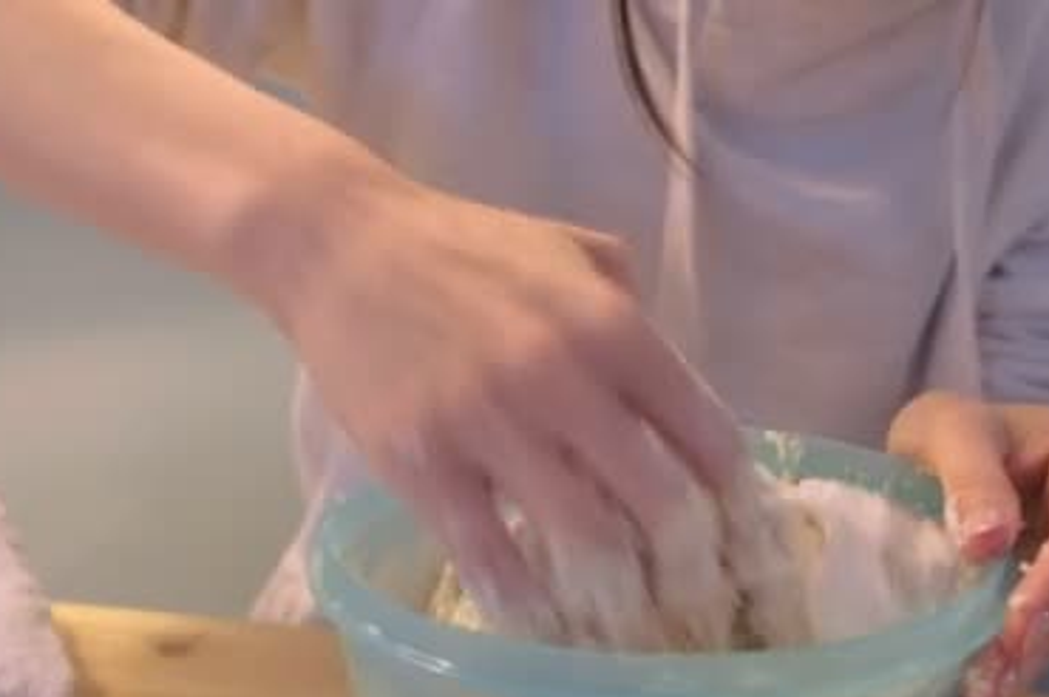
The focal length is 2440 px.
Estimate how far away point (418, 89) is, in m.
1.225
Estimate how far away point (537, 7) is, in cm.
122.1
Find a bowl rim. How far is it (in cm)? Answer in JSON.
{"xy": [662, 670], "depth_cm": 80.0}
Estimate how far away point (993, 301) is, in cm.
129.4
